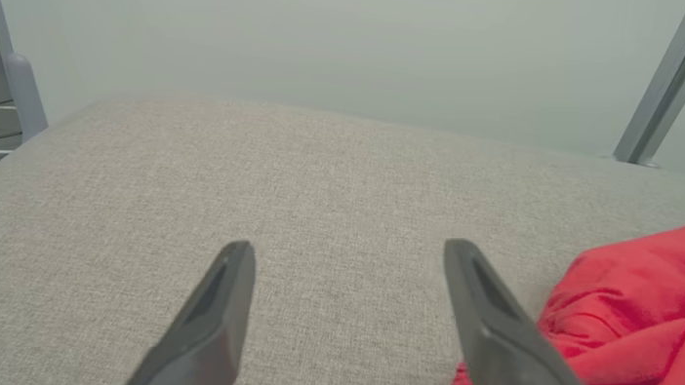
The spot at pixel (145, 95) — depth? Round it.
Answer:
48 centimeters
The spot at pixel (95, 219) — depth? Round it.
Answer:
29 centimeters
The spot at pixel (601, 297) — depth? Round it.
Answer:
20 centimeters
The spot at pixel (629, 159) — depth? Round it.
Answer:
74 centimeters
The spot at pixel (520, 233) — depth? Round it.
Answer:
31 centimeters
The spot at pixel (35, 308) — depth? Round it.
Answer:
23 centimeters
